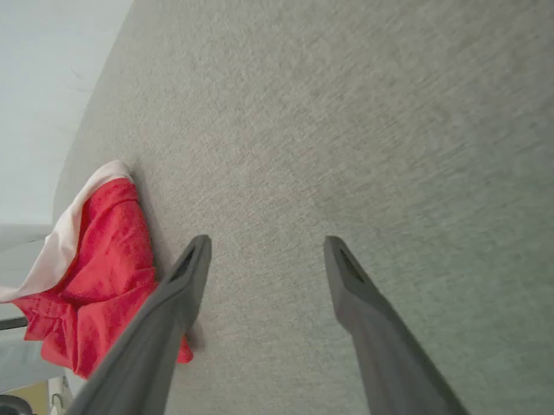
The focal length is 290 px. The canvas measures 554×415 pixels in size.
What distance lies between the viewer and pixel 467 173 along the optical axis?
0.09 meters

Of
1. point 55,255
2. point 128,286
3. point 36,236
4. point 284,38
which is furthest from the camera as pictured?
point 36,236

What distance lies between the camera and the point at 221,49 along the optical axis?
0.546 ft

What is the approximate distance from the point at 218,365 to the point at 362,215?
13.4 centimetres

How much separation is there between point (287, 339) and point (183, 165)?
125 millimetres

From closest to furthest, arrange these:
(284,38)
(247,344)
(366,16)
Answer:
(366,16)
(284,38)
(247,344)

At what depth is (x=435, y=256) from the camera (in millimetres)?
99

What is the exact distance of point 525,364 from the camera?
8.3 centimetres

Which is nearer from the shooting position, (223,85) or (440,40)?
(440,40)

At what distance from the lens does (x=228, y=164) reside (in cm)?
16.0

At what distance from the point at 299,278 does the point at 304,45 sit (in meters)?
0.11

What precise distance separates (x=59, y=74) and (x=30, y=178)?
0.39 meters

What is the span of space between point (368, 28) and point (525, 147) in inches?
2.72

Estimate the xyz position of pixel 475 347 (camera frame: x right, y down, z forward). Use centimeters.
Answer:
(6.4, 4.5, 9.2)

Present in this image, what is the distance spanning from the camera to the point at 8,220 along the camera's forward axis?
2.888 feet

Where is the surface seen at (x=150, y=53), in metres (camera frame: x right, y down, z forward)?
(-0.107, -0.131, 0.235)

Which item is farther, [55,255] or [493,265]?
[55,255]

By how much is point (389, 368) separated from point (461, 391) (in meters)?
0.06

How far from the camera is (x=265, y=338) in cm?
15.1

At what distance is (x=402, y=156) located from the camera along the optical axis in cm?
10.3

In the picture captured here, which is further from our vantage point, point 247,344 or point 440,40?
point 247,344

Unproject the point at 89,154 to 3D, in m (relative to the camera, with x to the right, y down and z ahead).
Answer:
(-0.235, -0.066, 0.345)

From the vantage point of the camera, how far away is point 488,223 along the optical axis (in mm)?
89
